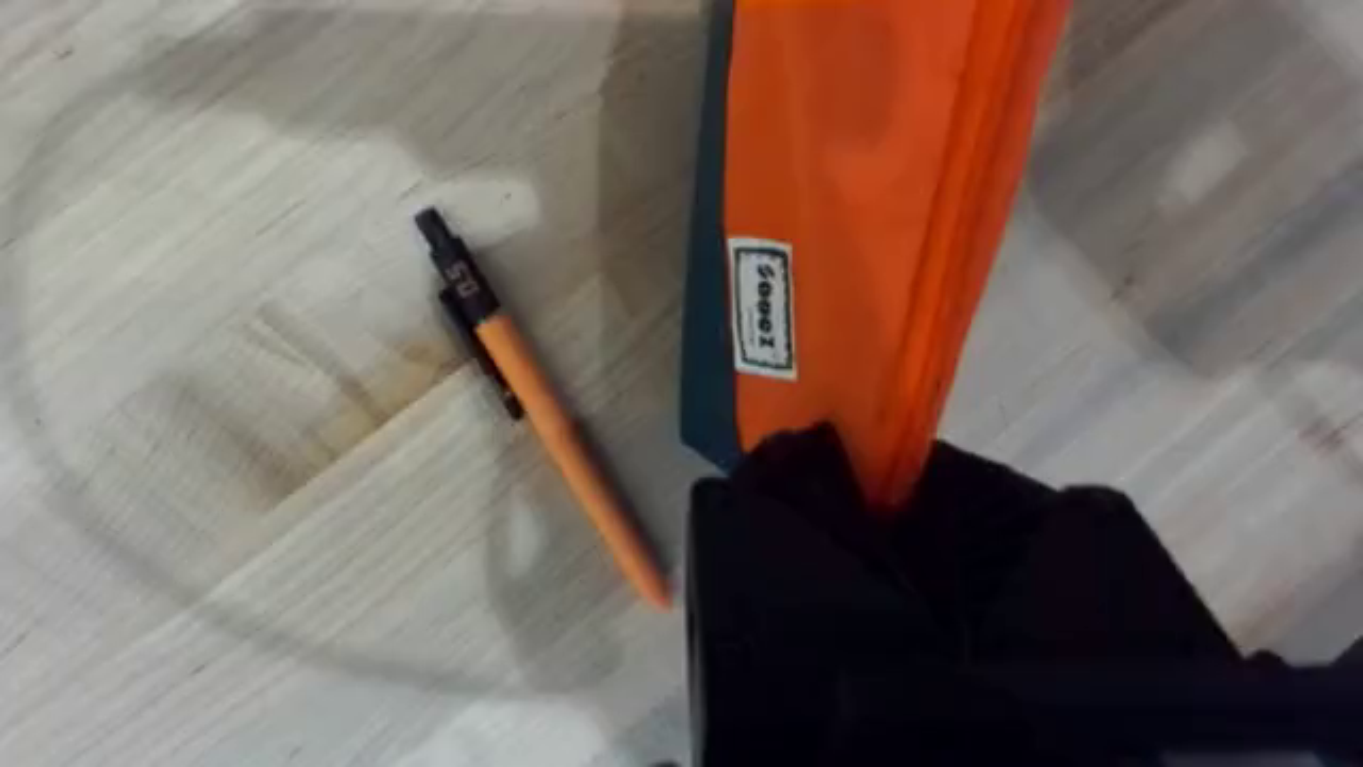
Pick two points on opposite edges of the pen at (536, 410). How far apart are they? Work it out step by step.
Physical size: about 14.2 cm
Opposite edges: (417, 214), (654, 604)
Size in the image = sqrt((654 - 417)^2 + (604 - 214)^2) = 456 px
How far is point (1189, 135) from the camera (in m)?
0.276
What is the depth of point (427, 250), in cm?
21.9
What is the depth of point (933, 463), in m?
0.175
